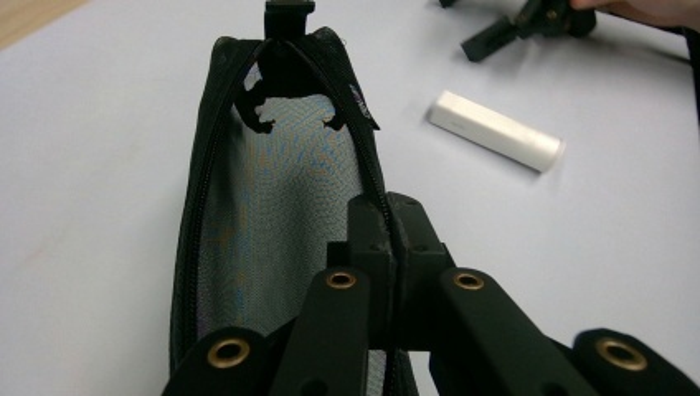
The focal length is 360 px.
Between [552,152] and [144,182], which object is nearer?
[144,182]

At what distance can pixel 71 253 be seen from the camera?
0.634 ft

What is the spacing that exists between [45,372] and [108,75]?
0.204 metres

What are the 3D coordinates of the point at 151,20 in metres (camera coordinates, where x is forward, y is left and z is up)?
(0.303, 0.170, 0.152)

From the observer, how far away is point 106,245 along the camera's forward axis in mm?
198

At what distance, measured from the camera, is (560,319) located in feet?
0.655

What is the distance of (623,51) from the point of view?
34.6 cm

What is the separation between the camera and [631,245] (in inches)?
9.08

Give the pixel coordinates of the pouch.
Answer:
(279, 208)

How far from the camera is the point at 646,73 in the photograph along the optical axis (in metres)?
0.331

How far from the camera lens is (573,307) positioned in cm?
20.4

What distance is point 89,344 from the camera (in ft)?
0.562

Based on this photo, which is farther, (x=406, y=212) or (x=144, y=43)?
(x=144, y=43)

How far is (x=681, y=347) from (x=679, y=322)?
15 millimetres

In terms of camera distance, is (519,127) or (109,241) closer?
(109,241)

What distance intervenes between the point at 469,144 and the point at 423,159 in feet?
0.132

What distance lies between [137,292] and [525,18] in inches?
12.84

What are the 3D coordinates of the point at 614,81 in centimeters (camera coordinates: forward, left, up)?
(32.0, -23.8, 10.5)
